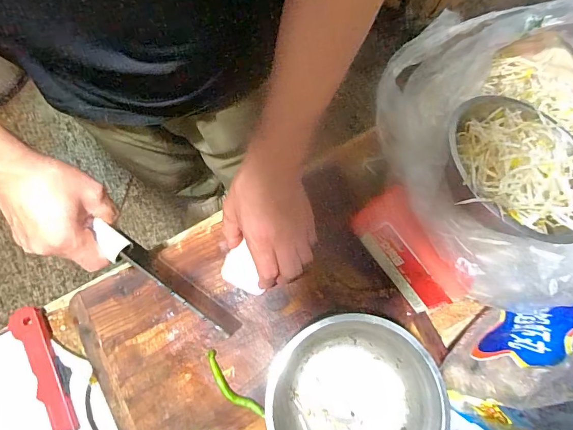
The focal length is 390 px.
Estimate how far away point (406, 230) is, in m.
0.437
